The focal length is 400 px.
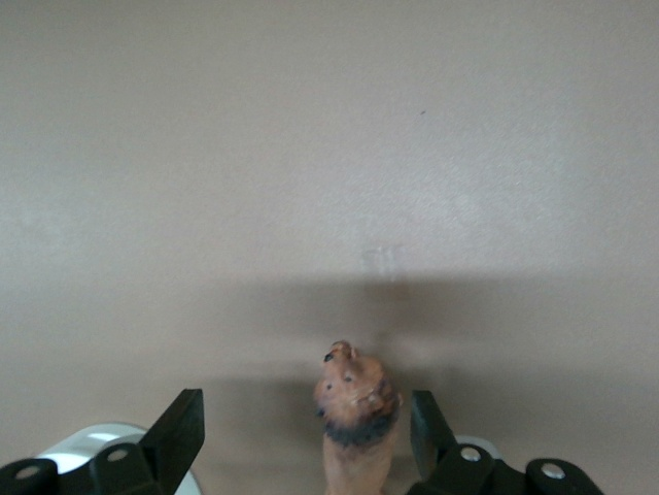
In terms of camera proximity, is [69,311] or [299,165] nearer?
[299,165]

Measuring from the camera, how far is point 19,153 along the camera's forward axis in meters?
0.257

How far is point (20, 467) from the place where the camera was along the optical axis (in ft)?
0.323

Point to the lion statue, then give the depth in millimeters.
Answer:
(355, 413), 151 millimeters

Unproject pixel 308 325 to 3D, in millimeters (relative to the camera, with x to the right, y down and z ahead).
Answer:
(-14, 41, 223)

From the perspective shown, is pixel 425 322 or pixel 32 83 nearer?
pixel 425 322

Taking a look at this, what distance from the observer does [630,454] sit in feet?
0.637

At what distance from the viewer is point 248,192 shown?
228mm

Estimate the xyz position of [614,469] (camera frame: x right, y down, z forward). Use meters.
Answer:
(0.139, 0.107, 0.196)

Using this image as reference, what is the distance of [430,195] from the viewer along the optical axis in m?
0.209

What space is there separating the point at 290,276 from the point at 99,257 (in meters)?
0.124

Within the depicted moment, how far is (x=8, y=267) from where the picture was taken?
260 mm

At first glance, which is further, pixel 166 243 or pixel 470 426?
pixel 166 243

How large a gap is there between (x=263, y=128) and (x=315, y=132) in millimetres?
31

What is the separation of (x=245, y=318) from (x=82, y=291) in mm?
110

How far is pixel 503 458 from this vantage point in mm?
205

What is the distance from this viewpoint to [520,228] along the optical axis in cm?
20.1

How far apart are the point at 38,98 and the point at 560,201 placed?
315 millimetres
